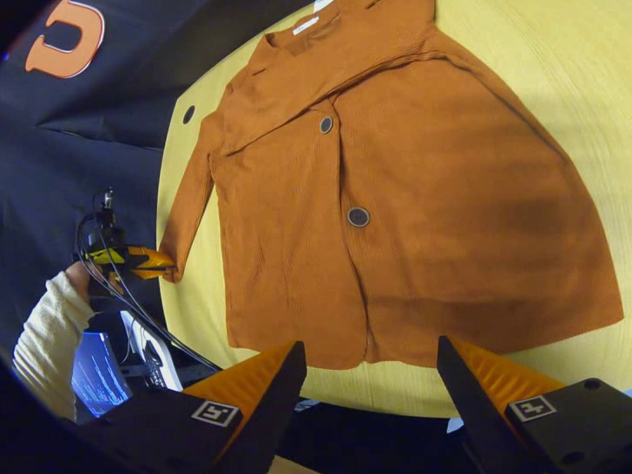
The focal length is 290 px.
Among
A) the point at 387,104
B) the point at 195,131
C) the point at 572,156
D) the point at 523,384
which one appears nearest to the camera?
the point at 523,384

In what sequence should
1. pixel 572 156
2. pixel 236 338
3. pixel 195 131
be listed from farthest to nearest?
pixel 195 131 > pixel 236 338 > pixel 572 156

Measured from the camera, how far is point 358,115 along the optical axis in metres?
0.29

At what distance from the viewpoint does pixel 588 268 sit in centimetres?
14.3

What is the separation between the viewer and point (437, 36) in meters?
0.22

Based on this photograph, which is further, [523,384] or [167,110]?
[167,110]

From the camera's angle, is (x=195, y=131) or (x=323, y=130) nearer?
(x=323, y=130)

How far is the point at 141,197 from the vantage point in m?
0.93

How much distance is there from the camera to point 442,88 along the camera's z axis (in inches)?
9.01

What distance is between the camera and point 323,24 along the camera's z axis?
1.155 ft

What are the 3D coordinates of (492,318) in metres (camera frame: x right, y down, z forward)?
(0.145, 0.082, 0.192)

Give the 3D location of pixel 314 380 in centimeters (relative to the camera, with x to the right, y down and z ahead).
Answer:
(-1.1, 21.5, 32.4)

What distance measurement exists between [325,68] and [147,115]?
757 mm

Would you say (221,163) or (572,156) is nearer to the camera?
(572,156)

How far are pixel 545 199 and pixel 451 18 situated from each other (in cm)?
29.7

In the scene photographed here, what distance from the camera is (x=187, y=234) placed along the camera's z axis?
53.6 centimetres

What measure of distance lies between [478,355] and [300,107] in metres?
0.36

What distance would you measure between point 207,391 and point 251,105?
45.9cm

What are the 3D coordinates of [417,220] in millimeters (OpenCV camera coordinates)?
(91, -17, 240)

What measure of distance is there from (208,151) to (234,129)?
3.38 inches

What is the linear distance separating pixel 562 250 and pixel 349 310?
0.701 feet

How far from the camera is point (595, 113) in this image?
0.429ft

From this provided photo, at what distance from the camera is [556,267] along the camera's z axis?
0.531 ft
